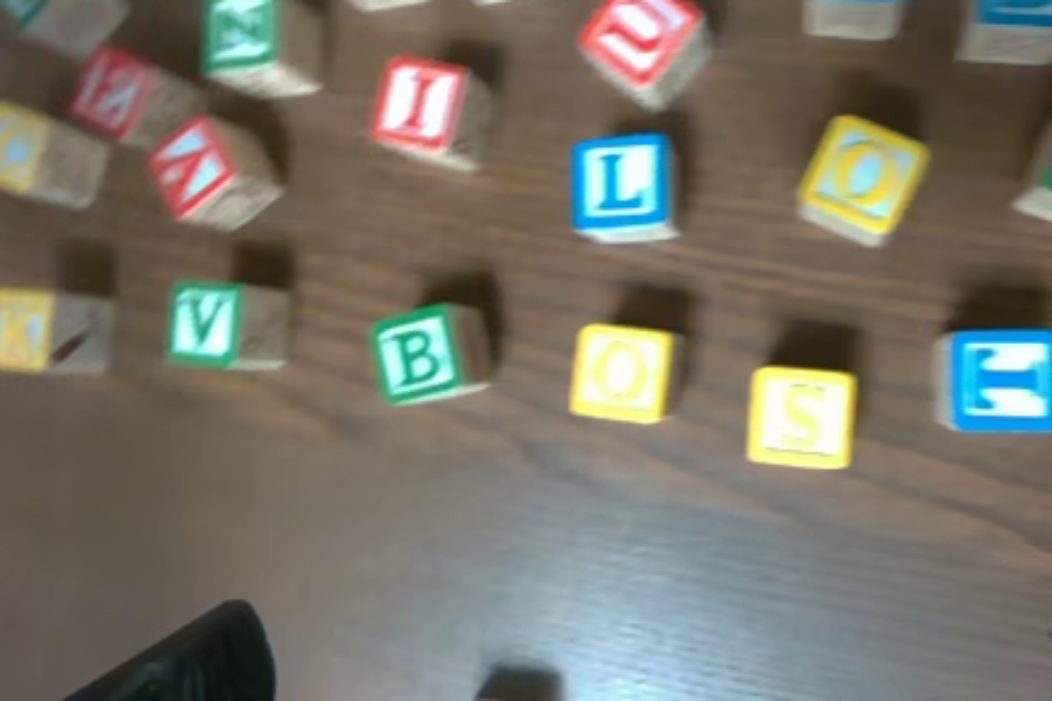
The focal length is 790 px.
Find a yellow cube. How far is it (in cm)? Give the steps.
Position in the image: (804, 397)
Endpoints: (750, 413), (851, 422)
Apparent span = sqrt((851 - 750)**2 + (422 - 413)**2) = 101 px
Real span ~ 3.1 cm
Depth = focal length * real span / apparent span = 790 * 3.1 / 101 = 24.2 cm
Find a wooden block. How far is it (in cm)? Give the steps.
Position in the image: (869, 167)
Endpoints: (814, 160), (909, 202)
Apparent span = sqrt((909 - 814)**2 + (202 - 160)**2) = 104 px
Real span ~ 3.2 cm
Depth = focal length * real span / apparent span = 790 * 3.2 / 104 = 24.3 cm
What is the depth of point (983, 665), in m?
0.263
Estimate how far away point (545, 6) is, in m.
0.296
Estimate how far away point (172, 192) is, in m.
0.295
